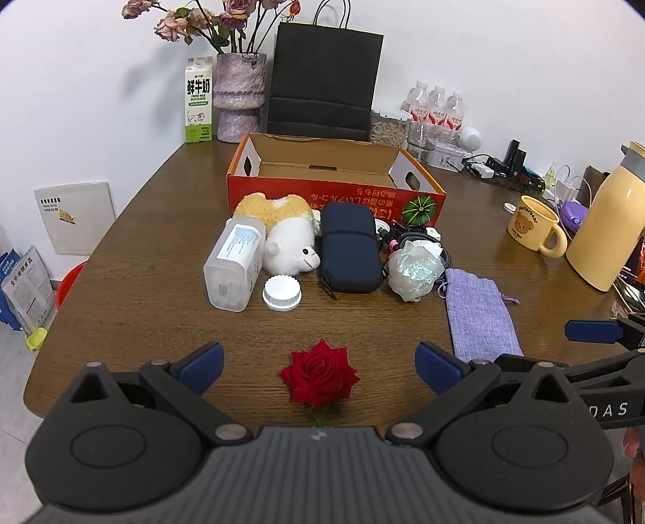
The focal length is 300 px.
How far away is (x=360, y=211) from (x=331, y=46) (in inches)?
18.87

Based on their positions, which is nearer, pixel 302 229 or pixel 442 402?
pixel 442 402

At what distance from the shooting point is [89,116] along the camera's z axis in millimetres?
664

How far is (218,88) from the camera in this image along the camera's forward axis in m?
0.610

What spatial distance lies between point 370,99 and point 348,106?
0.192 ft

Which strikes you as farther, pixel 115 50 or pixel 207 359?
pixel 115 50

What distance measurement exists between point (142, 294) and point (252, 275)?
0.136 m

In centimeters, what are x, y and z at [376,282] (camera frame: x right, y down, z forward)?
(6.3, 1.4, 33.2)

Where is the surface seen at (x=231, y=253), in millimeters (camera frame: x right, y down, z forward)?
(-82, -16, 270)

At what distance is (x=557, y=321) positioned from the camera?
344 mm

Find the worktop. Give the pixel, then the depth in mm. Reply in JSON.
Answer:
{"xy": [141, 282], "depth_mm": 311}

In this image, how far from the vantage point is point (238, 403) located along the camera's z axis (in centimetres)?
22.7

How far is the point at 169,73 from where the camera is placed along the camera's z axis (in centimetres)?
64.3

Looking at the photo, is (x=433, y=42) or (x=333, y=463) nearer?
(x=333, y=463)

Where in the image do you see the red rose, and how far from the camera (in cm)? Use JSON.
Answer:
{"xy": [319, 377], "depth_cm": 22.1}

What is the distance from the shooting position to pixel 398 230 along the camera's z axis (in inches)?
16.87

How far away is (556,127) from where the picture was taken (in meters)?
0.773

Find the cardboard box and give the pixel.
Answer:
(335,177)

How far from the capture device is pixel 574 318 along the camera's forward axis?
35.4 centimetres

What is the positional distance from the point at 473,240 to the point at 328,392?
39.7 cm
